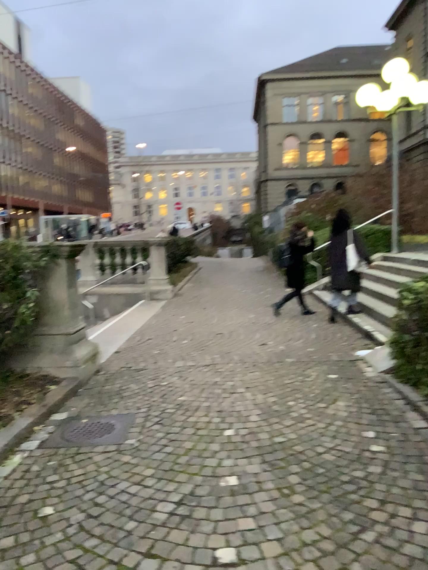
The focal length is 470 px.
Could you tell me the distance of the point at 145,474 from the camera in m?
2.87

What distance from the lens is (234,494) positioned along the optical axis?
102 inches

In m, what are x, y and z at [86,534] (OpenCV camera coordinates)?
(-0.62, 1.25, 2.28)

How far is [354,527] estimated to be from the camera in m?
2.23

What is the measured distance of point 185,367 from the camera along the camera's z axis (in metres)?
4.98

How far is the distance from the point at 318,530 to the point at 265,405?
1.71 metres

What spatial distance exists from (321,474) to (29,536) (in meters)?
1.61

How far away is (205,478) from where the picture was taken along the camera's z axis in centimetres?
278

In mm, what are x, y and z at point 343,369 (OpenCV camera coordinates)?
(1342, 938, 4805)

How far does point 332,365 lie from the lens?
4984 mm

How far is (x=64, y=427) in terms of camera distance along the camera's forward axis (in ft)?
11.9

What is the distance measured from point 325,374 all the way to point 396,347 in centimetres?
74

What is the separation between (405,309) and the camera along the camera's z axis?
14.8 feet

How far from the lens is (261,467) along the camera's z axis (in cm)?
287

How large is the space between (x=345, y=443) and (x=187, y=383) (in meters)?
1.80

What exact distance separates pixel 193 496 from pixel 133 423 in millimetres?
1173

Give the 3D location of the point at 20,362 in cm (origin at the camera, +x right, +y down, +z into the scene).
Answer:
(-197, 86, 476)
